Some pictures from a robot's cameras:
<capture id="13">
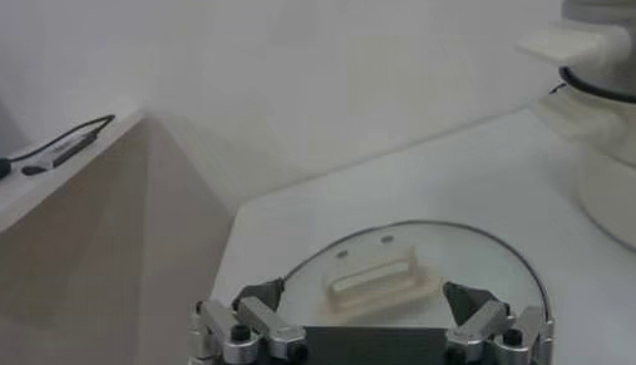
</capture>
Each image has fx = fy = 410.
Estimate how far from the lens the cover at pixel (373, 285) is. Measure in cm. Roughly 36.3 centimeters.
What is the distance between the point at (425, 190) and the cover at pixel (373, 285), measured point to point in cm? Roughly 21.4 centimeters.
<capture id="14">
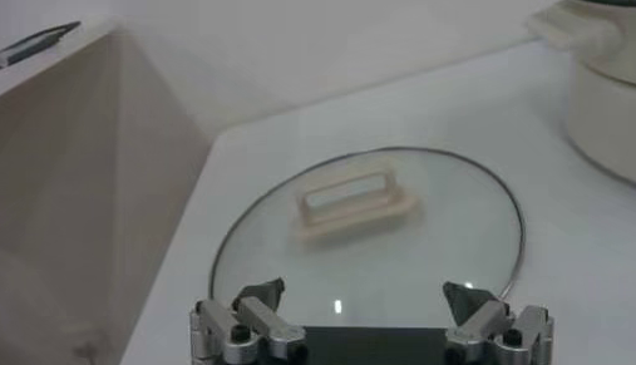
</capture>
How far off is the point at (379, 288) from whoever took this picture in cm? Roughly 32.1 centimeters.
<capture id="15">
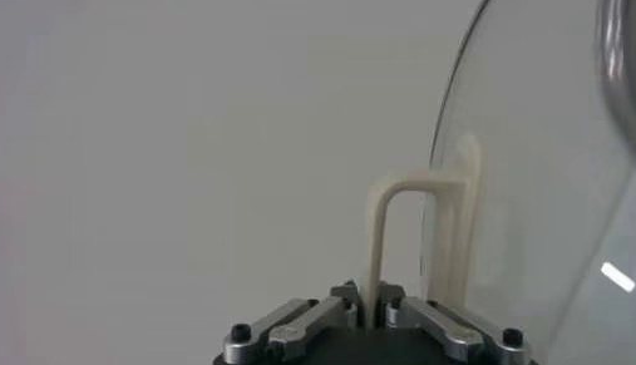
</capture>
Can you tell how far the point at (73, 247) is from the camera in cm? Roughly 54.9 centimeters.
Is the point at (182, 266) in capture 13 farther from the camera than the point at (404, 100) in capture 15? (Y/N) Y.
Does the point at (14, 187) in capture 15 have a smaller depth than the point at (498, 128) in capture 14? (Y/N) N.
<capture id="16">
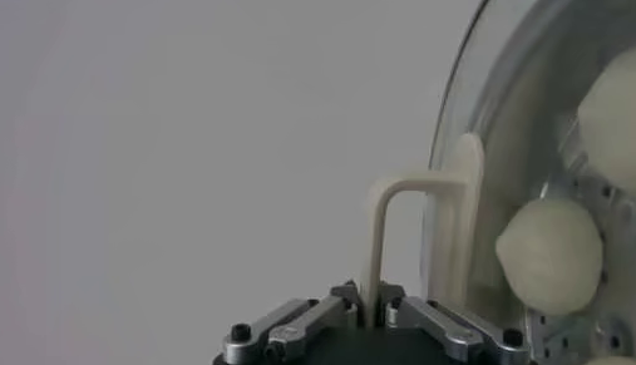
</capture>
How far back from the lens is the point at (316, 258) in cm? Roughly 50.0 centimeters.
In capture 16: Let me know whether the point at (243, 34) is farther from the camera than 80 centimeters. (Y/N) N.
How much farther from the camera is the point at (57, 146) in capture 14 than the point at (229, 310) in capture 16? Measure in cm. 19.0 centimeters.
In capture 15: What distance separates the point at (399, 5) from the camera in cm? Roughly 42.7 centimeters.
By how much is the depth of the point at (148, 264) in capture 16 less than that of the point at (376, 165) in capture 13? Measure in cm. 14.9 centimeters.
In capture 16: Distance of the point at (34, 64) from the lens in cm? Roughly 47.5 centimeters.
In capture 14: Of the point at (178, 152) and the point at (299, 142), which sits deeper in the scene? The point at (178, 152).
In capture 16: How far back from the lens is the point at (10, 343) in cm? Roughly 50.0 centimeters.
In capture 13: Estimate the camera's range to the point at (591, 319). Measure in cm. Roughly 30.2 centimeters.
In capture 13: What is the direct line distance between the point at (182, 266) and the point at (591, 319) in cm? Roughly 65.0 centimeters.
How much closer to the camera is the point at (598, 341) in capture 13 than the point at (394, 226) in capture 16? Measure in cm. 21.2 centimeters.
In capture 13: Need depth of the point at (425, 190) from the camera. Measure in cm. Roughly 53.8 centimeters.
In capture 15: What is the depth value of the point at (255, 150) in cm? Roughly 50.2 centimeters.
